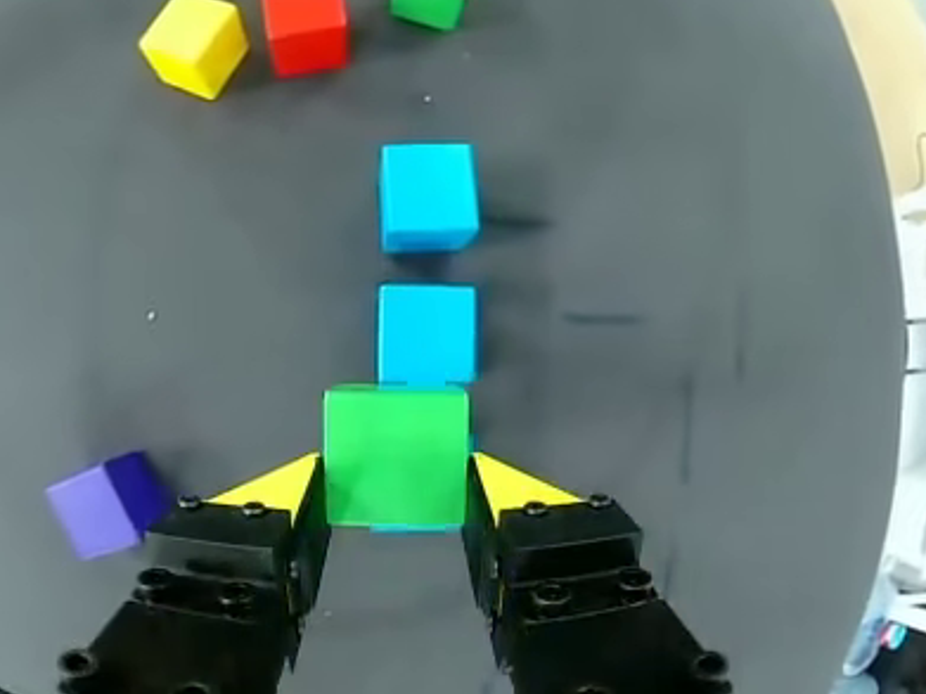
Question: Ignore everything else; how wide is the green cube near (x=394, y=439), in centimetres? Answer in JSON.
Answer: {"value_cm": 3}

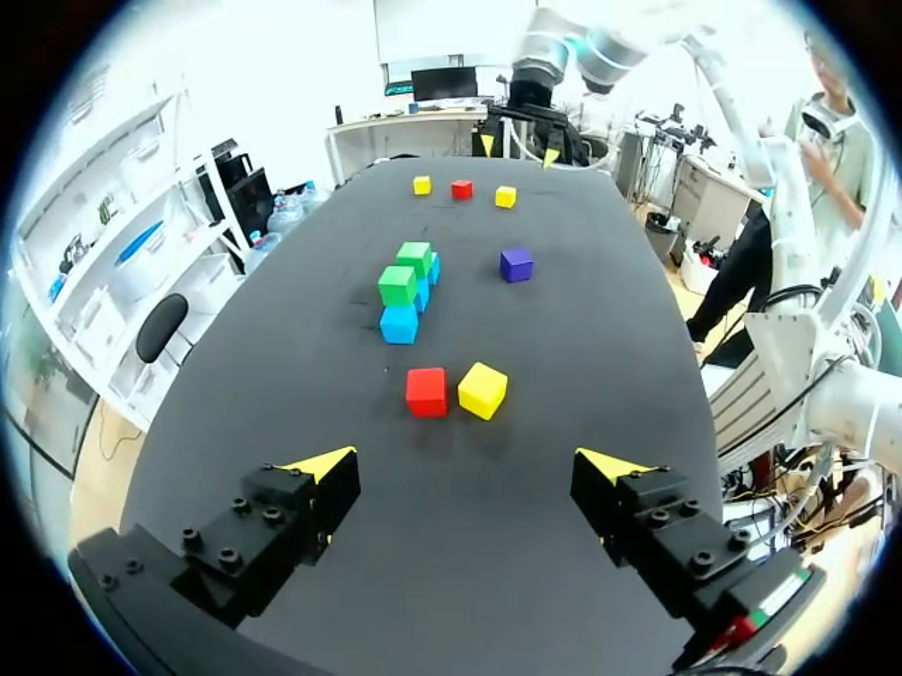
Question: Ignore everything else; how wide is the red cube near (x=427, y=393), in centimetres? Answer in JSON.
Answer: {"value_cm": 3}

